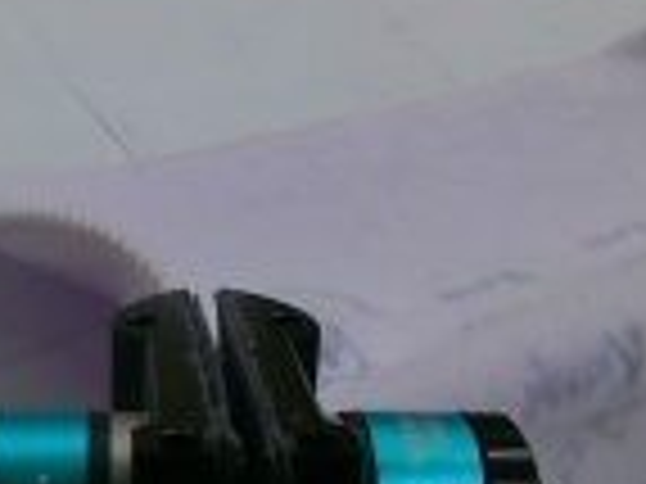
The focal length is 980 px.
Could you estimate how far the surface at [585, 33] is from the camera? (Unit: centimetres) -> Approx. 40.8 centimetres
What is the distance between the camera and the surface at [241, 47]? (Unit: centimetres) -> Approx. 31.0 centimetres
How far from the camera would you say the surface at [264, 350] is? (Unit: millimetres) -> Approx. 96 millimetres
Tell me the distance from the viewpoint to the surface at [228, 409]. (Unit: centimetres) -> Approx. 9.5 centimetres
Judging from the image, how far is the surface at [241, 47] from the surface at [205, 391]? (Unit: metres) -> Approx. 0.233 metres
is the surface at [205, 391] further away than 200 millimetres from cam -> No
